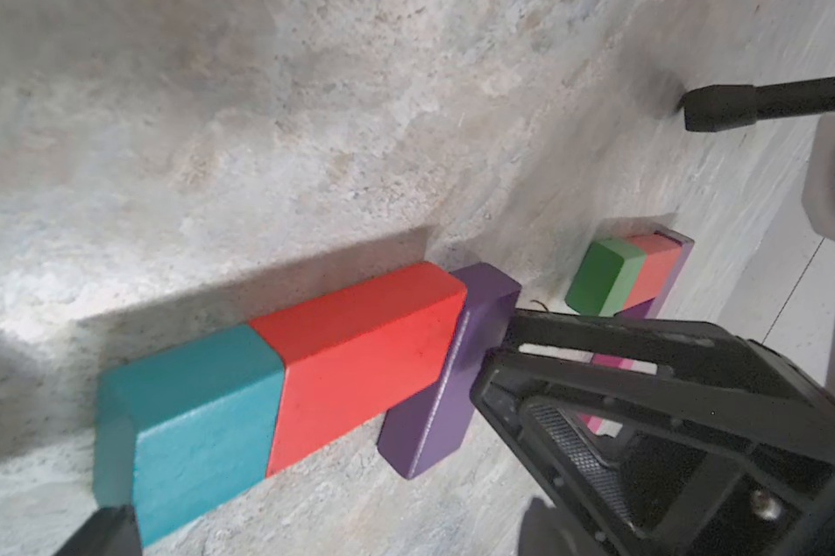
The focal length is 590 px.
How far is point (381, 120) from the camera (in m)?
0.122
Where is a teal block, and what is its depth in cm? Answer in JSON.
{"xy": [184, 430], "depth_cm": 9.7}
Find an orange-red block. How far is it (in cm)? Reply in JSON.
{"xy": [359, 342], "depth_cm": 12.4}
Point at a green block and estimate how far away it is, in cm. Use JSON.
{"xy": [611, 266], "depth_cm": 24.2}
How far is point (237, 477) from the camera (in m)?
0.113
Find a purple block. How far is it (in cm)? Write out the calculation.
Position in the image: (423, 426)
Endpoints: (402, 474), (498, 270)
Size in pixels = √((498 − 402)² + (474 − 270)²) = 225 px
Actual size ≈ 6.5 cm
Depth = focal length × actual size ÷ size in pixels = 590 × 6.5 ÷ 225 = 17.0 cm
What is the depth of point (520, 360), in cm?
17.4
